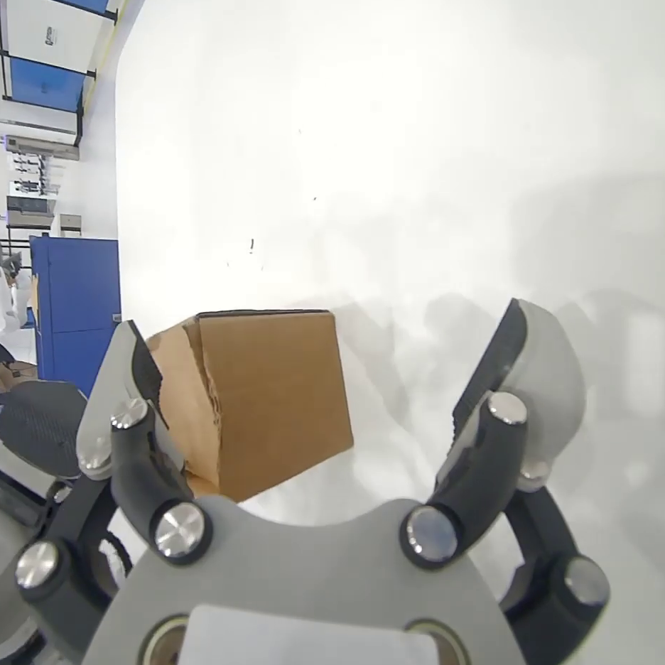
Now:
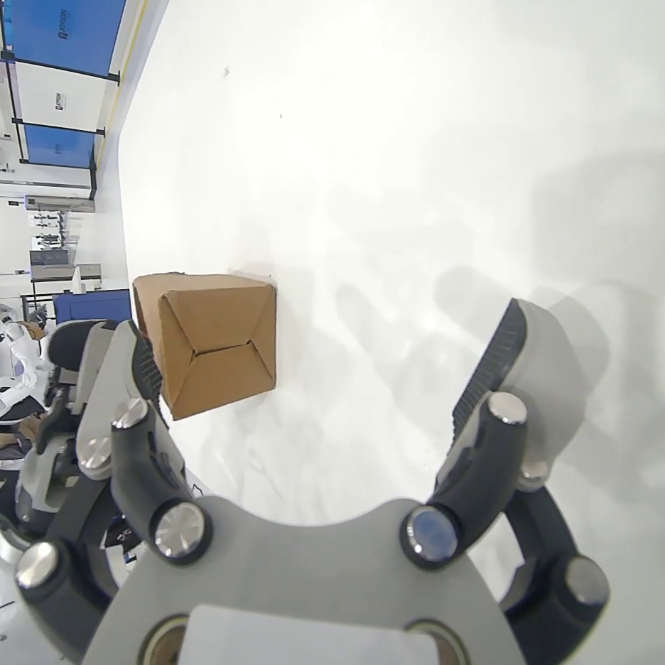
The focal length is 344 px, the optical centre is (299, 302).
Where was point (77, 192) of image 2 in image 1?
[62, 136]
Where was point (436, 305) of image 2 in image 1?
[590, 212]
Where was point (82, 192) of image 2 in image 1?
[66, 137]
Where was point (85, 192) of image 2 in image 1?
[70, 137]
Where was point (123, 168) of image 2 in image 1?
[121, 94]
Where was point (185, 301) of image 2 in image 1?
moved
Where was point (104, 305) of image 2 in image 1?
[85, 253]
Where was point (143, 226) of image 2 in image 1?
[141, 157]
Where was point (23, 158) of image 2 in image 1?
[6, 94]
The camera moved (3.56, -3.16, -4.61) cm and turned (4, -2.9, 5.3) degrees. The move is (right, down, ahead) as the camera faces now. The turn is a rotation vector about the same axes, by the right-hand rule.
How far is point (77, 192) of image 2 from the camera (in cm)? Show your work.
Match in image 1: (62, 136)
Lens distortion: too large to triangulate
Estimated depth ≈ 483.7 cm
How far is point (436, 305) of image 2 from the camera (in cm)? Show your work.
Match in image 1: (590, 212)
Lens distortion: small
Without the rotation = (590, 212) rotated by (-4, 2.9, -5.3) degrees = (606, 206)
Parallax in x = 606 - 436 = 170 px
Pixels from centre = 606 - 299 = 307 px
Depth = (focal length · move right - pixels from centre · move ahead) / parallax = (344 · 3.56 - 307 · (-4.61)) / 170 = (1224.64 - (-1415.27)) / 170 = 2639.91 / 170 = 15.5 cm
